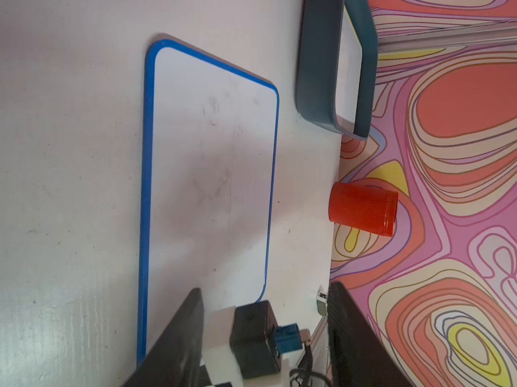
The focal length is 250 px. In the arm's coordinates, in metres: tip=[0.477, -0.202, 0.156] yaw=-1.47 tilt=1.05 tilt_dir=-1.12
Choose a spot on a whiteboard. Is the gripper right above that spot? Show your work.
Whiteboard: pixel (209, 107)
Going straight down, the gripper lands at: (78, 223)
Gap right in the image ≈ 0.126 m
Gap up in the image ≈ 0.074 m
Image right, in the arm's axes = (cos(yaw), sin(yaw)) = (cos(-1.47), sin(-1.47)) = (0.101, -0.995)
Image up, in the arm's axes = (-sin(yaw), cos(yaw)) = (0.995, 0.101)
Move = gap right * image right + gap up * image up = 0.126 * (0.101, -0.995) + 0.074 * (0.995, 0.101) = (0.086, -0.118) m
Target = tip + move = (0.477, -0.202) + (0.086, -0.118) = (0.563, -0.320) m
Length of the move = sqrt(0.086^2 + (-0.118)^2) = 0.146 m
Lined up (within 0.02 m)? 0.146 >= 0.02, so no
